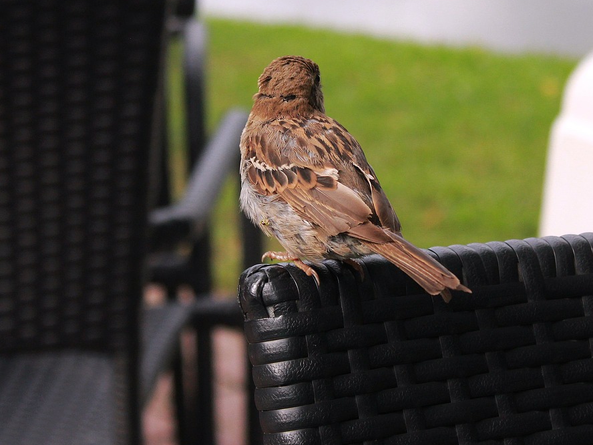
(1) Is the small brown bird's width under 1 inch? Reply YES or NO.
Solution: NO
(2) If I'm looking through this camera, how far away is the small brown bird in inches? Roughly is fine. Leave out the unit.
Solution: 25
